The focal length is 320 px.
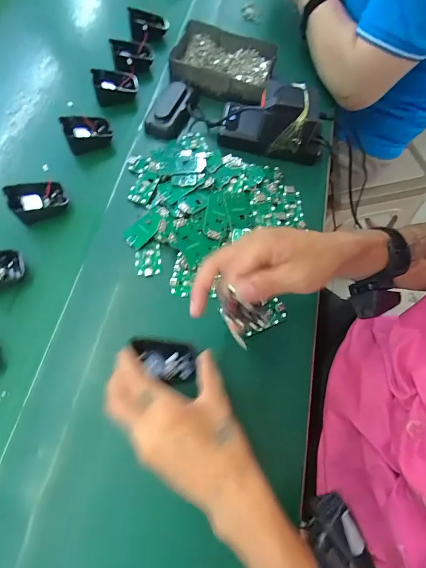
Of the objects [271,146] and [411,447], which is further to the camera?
[271,146]

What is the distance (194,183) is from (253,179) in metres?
0.084

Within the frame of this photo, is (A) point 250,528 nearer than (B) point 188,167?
Yes

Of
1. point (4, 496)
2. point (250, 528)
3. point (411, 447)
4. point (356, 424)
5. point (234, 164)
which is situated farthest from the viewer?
point (234, 164)

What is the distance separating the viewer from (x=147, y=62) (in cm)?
54.1

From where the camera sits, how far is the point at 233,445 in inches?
9.87

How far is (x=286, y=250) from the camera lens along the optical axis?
267mm

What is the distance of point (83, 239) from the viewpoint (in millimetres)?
429

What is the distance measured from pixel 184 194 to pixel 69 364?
0.824 feet

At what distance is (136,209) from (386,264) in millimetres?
313

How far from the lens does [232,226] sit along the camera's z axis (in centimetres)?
41.5

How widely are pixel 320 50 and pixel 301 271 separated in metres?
0.475

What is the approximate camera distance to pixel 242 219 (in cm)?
42.2

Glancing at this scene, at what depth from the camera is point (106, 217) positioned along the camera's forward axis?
0.434m

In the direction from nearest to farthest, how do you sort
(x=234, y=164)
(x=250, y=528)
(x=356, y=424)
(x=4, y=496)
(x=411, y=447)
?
(x=250, y=528)
(x=4, y=496)
(x=411, y=447)
(x=356, y=424)
(x=234, y=164)

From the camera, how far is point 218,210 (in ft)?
1.376

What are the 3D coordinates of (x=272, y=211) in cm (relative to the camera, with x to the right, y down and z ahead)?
(8.1, -10.0, 43.7)

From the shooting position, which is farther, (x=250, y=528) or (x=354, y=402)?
(x=354, y=402)

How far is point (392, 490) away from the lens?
1.210ft

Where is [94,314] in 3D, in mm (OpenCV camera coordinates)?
(-147, 38, 397)

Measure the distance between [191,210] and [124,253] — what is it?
107 millimetres

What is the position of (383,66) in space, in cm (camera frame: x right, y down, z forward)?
(26.9, -34.3, 50.4)
